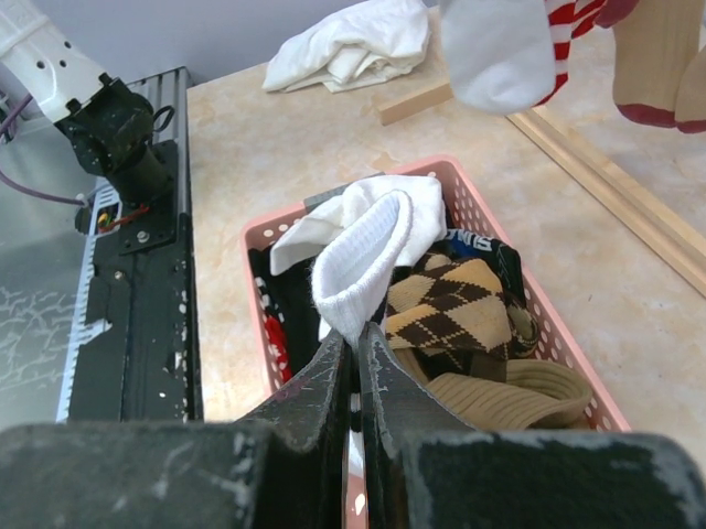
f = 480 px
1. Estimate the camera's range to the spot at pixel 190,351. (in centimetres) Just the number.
48.0
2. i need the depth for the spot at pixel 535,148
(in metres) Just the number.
0.537
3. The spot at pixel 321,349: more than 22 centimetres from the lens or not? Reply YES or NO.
NO.
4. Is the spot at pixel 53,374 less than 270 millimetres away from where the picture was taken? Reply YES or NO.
NO.
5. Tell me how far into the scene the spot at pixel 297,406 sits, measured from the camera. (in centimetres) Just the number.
8.3
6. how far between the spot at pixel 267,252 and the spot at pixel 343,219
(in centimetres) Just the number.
7.7
